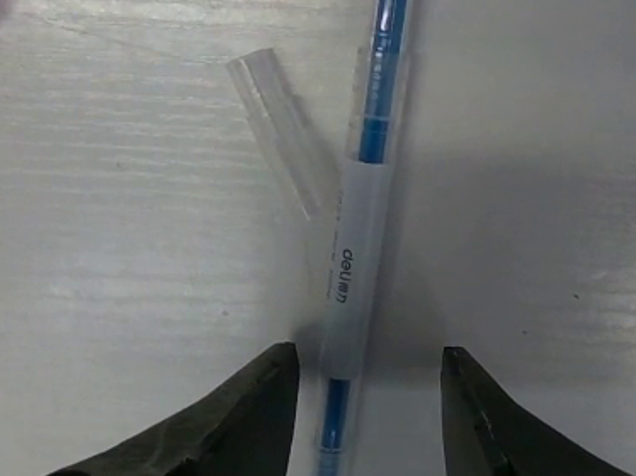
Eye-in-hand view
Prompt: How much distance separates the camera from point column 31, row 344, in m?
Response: about 0.159 m

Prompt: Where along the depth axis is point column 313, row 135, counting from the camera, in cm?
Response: about 13.5 cm

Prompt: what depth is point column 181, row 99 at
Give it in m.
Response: about 0.136 m

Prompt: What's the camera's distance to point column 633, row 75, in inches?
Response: about 4.9 in

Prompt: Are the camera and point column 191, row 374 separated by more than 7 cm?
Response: yes

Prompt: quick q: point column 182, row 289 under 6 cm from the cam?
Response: no

